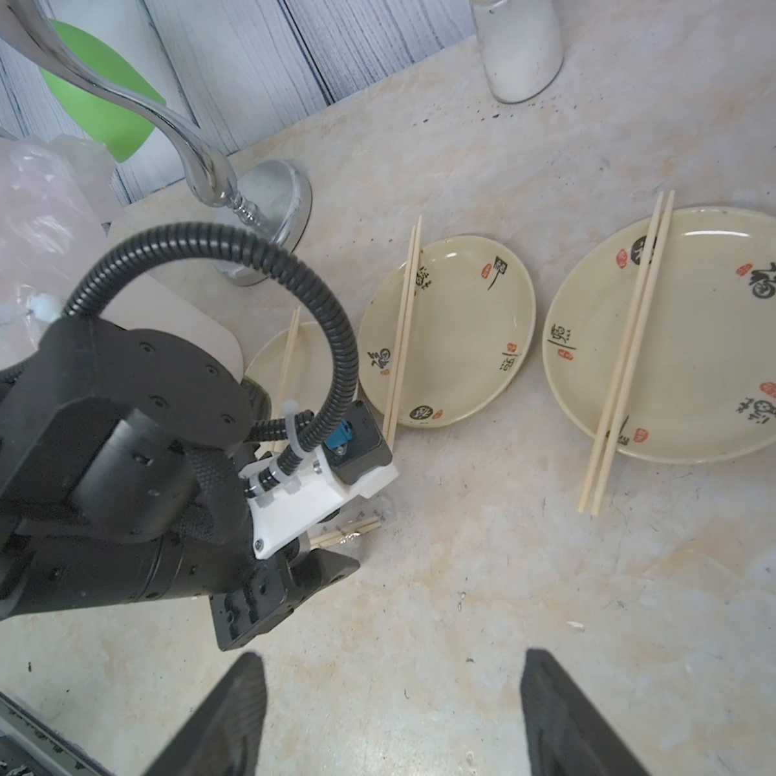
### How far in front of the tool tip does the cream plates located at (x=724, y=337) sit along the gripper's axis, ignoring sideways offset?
Approximately 18.2 cm.

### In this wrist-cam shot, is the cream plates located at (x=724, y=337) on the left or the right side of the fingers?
From what I can see, right.

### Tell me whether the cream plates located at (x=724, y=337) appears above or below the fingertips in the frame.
In the frame, the cream plates located at (x=724, y=337) is above the fingertips.

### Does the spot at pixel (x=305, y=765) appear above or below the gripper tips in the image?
In the image, the spot at pixel (x=305, y=765) is below the gripper tips.

